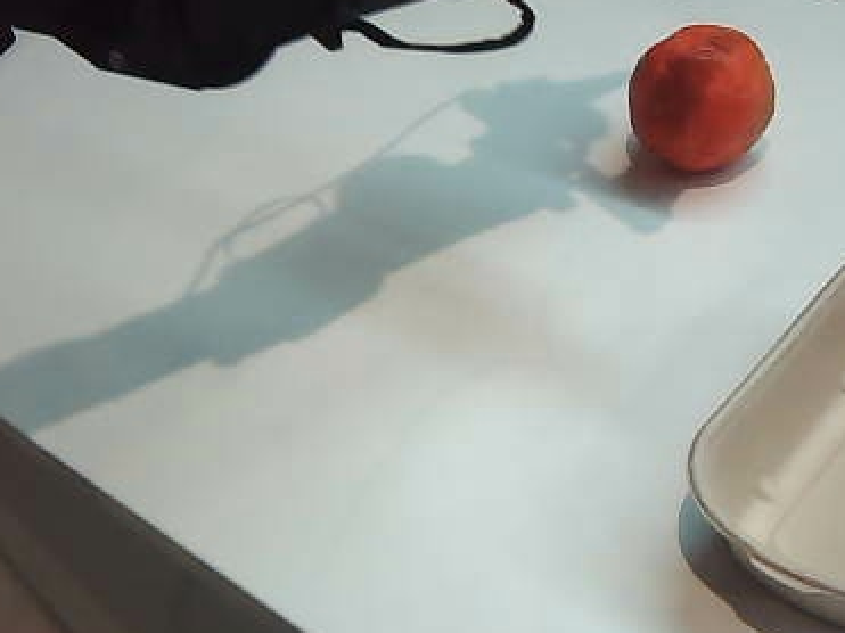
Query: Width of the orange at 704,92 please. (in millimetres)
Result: 74 mm.
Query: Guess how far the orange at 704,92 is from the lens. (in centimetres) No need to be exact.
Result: 52 cm.
